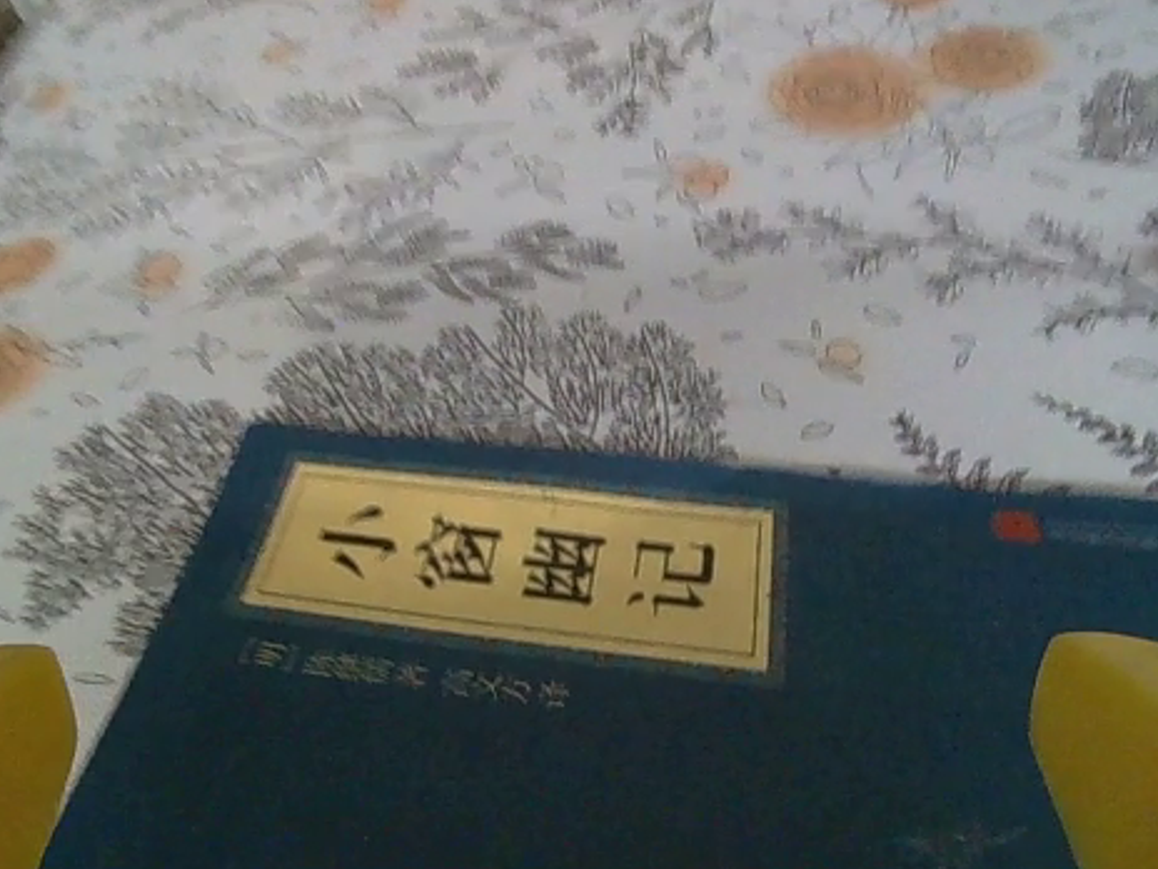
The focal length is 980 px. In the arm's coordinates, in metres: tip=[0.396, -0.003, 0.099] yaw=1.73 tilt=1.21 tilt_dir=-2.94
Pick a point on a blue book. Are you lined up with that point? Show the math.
Blue book: at (675, 727)
Going straight down, the gripper lands at: (601, 855)
Gap right in the picture ≈ 0.012 m
Gap up in the picture ≈ 0.018 m
Picture right, in the arm's axes = (cos(yaw), sin(yaw)) = (cos(1.73), sin(1.73)) = (-0.159, 0.987)
Picture up, in the arm's axes = (-sin(yaw), cos(yaw)) = (-0.987, -0.159)
Move = gap right × picture right + gap up × picture up = 0.012 × (-0.159, 0.987) + 0.018 × (-0.987, -0.159) = (-0.020, 0.009) m
New position = tip + move = (0.396, -0.003) + (-0.020, 0.009) = (0.376, 0.006) m
Distance to move = √((-0.020)² + 0.009²) = 0.022 m
Lined up (within 0.02 m)? 0.022 ≥ 0.02, so no
